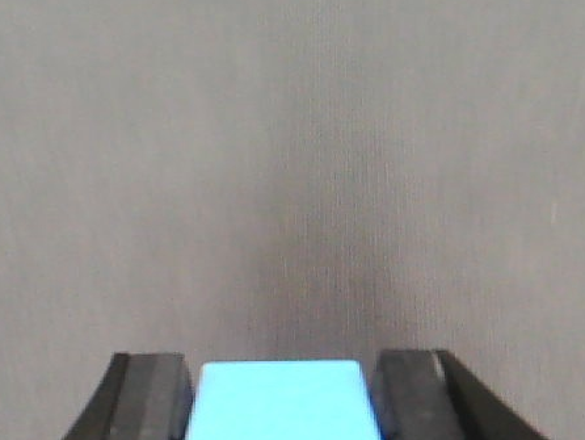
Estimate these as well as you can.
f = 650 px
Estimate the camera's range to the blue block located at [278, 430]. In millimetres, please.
91 millimetres
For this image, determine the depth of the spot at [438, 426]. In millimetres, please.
91 millimetres
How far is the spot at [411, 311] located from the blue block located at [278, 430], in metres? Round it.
0.24 metres
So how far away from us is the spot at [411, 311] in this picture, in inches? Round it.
13 inches
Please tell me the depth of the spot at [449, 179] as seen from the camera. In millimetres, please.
353 millimetres
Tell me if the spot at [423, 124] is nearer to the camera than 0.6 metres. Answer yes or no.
yes
